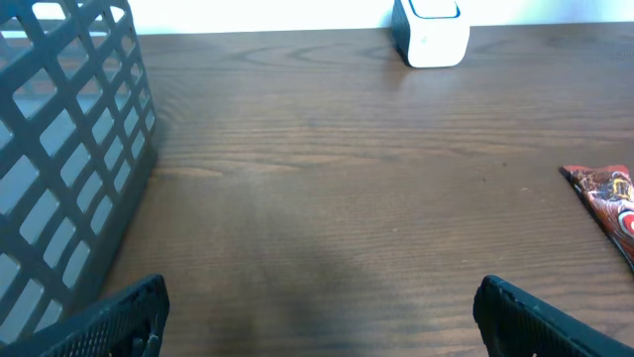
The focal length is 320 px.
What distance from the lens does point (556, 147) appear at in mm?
353

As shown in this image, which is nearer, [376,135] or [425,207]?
[425,207]

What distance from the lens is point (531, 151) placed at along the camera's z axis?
0.348 meters

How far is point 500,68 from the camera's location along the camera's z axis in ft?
1.559

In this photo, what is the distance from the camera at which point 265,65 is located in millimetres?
459

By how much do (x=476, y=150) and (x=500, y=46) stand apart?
295 millimetres

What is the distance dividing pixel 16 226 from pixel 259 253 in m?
0.146

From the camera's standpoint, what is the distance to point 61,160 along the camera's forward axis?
6.49 inches

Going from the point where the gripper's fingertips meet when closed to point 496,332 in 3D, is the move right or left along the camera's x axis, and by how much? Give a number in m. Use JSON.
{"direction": "right", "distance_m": 0.048}

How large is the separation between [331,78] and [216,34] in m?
0.232

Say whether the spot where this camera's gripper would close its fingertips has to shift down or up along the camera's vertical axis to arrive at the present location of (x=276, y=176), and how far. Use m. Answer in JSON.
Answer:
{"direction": "up", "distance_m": 0.037}

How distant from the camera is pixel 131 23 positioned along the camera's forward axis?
0.232 m

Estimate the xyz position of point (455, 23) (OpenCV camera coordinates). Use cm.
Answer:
(18.3, -21.0, 43.0)

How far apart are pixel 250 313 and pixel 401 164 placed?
0.657ft

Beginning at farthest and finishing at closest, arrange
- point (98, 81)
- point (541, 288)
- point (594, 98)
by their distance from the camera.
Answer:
1. point (594, 98)
2. point (541, 288)
3. point (98, 81)

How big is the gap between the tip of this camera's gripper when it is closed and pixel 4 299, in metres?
0.138

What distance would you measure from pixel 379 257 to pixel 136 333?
19.5cm

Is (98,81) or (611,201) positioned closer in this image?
(98,81)

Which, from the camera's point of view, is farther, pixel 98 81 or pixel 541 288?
pixel 541 288

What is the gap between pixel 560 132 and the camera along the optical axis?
14.64 inches

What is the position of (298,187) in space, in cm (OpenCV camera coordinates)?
(-2.0, 0.8, 30.1)

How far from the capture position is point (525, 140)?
36.0 centimetres

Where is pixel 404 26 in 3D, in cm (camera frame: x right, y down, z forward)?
(12.2, -21.8, 45.8)

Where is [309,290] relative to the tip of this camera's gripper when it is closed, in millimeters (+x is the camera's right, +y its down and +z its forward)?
(-6, 47, 137)

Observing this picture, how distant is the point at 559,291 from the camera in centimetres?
23.7

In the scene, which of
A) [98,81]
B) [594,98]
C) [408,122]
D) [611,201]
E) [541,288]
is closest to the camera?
[98,81]

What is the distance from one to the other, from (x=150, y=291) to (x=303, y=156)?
0.814ft
